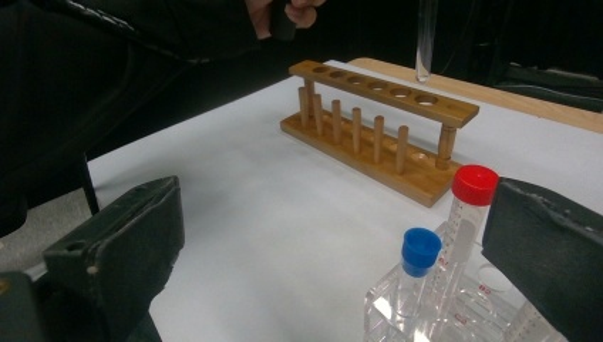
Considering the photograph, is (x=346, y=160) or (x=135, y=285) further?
(x=346, y=160)

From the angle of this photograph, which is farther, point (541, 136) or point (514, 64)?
point (514, 64)

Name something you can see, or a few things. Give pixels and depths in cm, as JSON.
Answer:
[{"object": "red-capped tube", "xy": [471, 207], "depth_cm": 15.5}]

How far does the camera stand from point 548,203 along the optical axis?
7.0cm

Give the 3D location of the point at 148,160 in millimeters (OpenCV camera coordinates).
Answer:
(-216, -15, 438)

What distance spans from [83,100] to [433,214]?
12.92 inches

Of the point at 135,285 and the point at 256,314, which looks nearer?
the point at 135,285

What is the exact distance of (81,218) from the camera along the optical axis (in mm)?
1313

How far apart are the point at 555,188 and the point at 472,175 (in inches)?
9.22

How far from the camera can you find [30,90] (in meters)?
0.229

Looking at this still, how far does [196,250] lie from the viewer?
30.0 centimetres

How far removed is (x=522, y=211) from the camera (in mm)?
75

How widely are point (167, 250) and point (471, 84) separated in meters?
0.613

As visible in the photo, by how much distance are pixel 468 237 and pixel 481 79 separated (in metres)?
1.709

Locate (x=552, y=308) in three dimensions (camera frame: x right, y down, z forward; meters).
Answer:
(0.055, 0.030, 0.067)

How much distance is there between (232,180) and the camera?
382mm

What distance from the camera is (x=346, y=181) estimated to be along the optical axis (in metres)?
0.356

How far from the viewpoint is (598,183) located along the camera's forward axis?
1.021 ft
